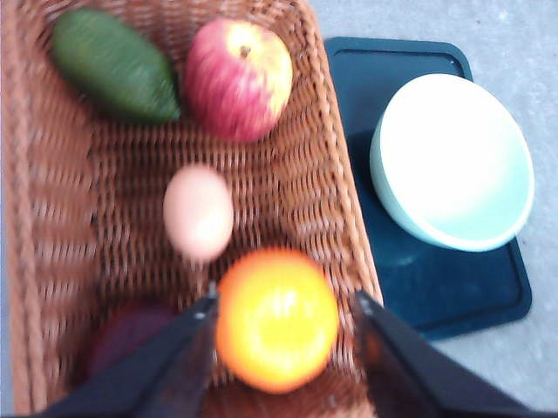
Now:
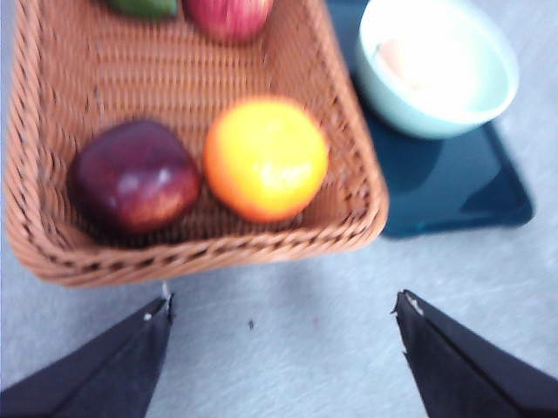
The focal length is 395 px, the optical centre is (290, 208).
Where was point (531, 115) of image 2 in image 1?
[544, 182]
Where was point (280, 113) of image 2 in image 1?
[292, 284]
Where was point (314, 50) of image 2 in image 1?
[329, 169]
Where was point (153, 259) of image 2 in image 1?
out of view
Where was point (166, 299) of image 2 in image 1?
on the gripper
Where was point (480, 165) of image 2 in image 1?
[486, 252]
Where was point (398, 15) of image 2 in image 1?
[420, 95]
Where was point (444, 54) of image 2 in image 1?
[464, 129]
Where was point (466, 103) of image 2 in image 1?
[480, 194]
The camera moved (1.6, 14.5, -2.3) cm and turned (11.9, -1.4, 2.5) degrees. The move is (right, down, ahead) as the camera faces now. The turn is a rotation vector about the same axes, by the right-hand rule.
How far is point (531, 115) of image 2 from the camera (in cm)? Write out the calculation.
In image 1: (544, 182)
Lens distortion: small
Corrected for the turn = (544, 182) rotated by (-11.9, 1.4, -2.5) degrees = (560, 253)
Parallax in y = 253 - 115 = 138 px
Pixels from centre = 253 - 208 = 45 px
Depth = (focal length * move down - pixels from centre * move ahead) / parallax = (395 * 14.5 - 45 * (-2.3)) / 138 = (5727.5 - (-103.5)) / 138 = 5831 / 138 = 42.3 cm
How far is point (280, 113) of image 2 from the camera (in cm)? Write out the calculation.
In image 1: (292, 284)
Lens distortion: small
Corrected for the turn = (292, 284) rotated by (-11.9, 1.4, -2.5) degrees = (308, 374)
Parallax in y = 374 - 113 = 261 px
Pixels from centre = 374 - 208 = 166 px
Depth = (focal length * move down - pixels from centre * move ahead) / parallax = (395 * 14.5 - 166 * (-2.3)) / 261 = (5727.5 - (-381.8)) / 261 = 6109.3 / 261 = 23.4 cm
